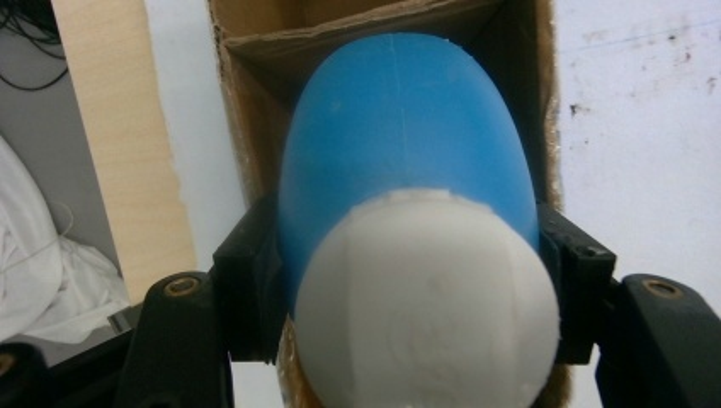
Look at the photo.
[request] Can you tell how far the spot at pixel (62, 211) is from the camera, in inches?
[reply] around 41.6in
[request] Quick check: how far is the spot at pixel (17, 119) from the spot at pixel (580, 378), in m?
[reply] around 1.417m
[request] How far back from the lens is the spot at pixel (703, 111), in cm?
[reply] around 25.3cm
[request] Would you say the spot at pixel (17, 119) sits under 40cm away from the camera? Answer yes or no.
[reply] no
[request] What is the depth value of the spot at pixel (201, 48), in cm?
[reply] around 28.2cm
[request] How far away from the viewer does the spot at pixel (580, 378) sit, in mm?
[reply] around 285mm
